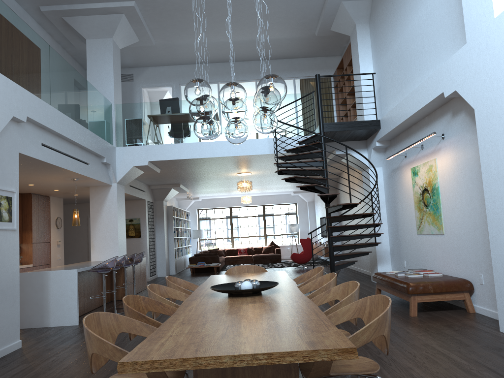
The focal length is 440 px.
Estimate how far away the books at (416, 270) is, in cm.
730.0
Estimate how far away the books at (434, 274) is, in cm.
665.2
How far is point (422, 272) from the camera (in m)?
6.961
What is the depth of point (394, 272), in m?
7.239
